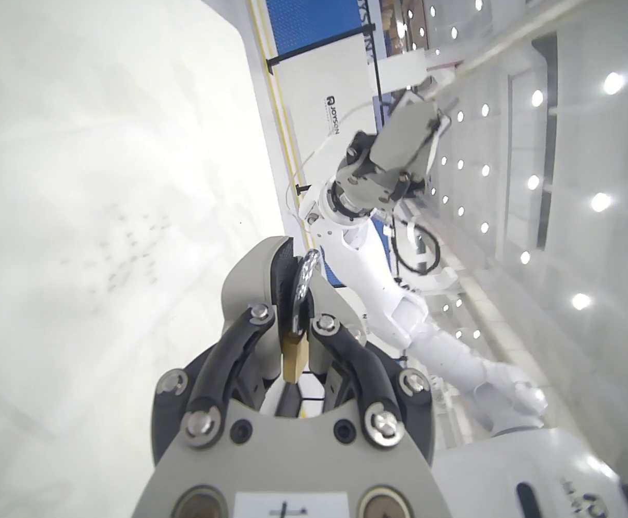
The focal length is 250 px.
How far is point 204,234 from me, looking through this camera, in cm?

36.0 cm.

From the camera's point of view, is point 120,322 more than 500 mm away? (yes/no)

No.

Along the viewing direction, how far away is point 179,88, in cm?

Close to 32.8 cm.

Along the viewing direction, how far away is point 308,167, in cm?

336.7 cm, roughly.

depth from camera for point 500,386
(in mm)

About 475 mm from the camera.

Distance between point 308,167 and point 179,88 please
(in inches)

About 126.2 in, straight-line.

